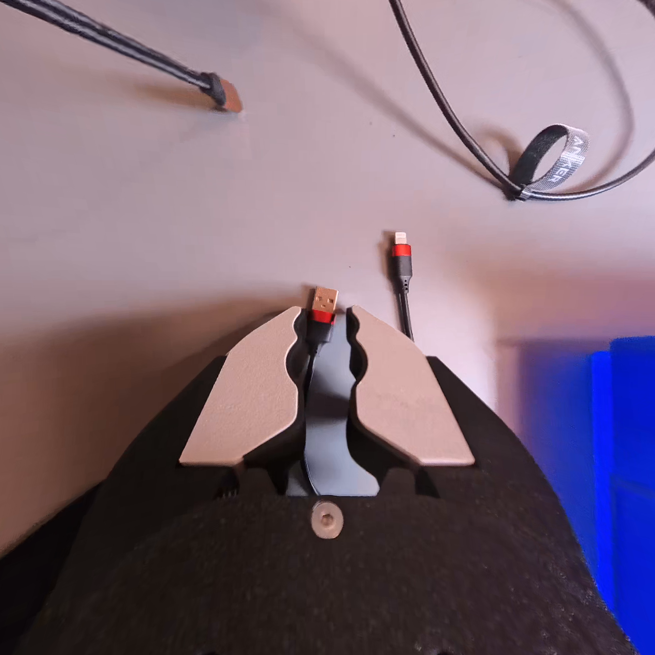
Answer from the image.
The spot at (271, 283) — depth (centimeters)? ~14.8 cm
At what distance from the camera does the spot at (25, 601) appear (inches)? ~4.5 in
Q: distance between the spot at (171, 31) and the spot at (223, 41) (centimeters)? ~2.8 cm
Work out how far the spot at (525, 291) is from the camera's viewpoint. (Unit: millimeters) ~158 mm
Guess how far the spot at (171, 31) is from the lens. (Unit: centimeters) ~14.8 cm
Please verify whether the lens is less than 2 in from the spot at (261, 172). No
